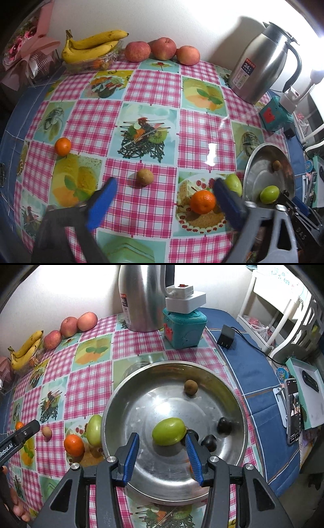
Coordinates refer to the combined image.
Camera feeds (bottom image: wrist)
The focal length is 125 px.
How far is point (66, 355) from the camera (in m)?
0.272
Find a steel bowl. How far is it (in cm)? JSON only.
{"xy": [232, 404], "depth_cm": 19.3}
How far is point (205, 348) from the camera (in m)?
0.275
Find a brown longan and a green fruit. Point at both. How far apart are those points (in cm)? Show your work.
Brown longan: pixel (190, 386), depth: about 21.2 cm
Green fruit: pixel (169, 431), depth: about 16.6 cm
Offset in the image plane: about 7.9 cm
Depth offset = 21.2 - 16.6 = 4.6 cm
Total distance = sqrt(offset in the image plane^2 + depth offset^2) = sqrt(7.9^2 + 4.6^2) = 9.1 cm
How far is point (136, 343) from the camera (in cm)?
27.6
